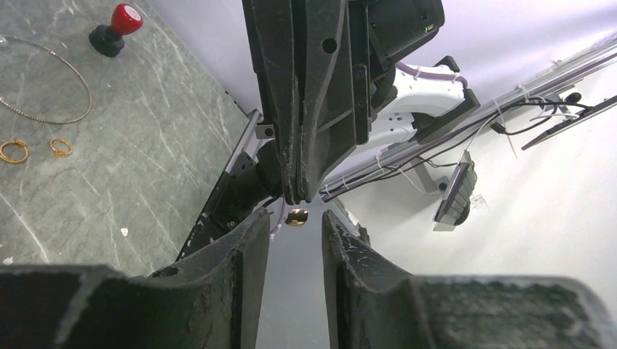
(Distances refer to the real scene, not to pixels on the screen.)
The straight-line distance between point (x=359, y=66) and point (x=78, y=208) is 32.8 cm.
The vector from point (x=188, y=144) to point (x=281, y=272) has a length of 27.9 cm.
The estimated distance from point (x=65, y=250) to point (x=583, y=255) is 133.0 cm.
